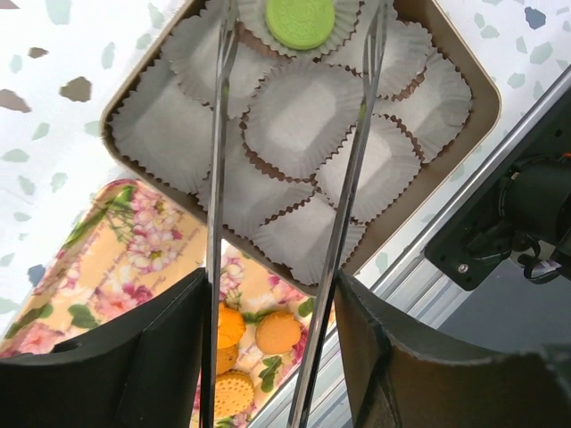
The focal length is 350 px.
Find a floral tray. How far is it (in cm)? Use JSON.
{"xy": [136, 244], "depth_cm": 26.1}
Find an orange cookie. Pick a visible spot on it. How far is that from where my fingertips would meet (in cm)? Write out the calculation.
Where the fingertips would meet: pixel (271, 274), depth ≈ 14.8 cm
Orange cookie: pixel (278, 332), depth ≈ 29.4 cm
Ahead = object depth − fingertip depth = 29.4 − 14.8 = 14.6 cm
Right of the fingertips ≈ -0.2 cm
Down from the fingertips ≈ 7.3 cm
Total distance = √(ahead² + right² + down²) = √(14.6² + (-0.2)² + 7.3²) = 16.3 cm
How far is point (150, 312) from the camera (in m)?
0.093
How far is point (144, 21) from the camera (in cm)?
21.8
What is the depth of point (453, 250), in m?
0.311
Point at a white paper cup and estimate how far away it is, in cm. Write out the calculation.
Position in the image: (304, 107)
Opposite edges: (268, 162), (331, 66)
Span in pixels = √((331 − 268)² + (162 − 66)²) = 115 px
Real span ≈ 7.6 cm
Depth = focal length × real span / span in pixels = 350 × 7.6 / 115 = 23.1 cm
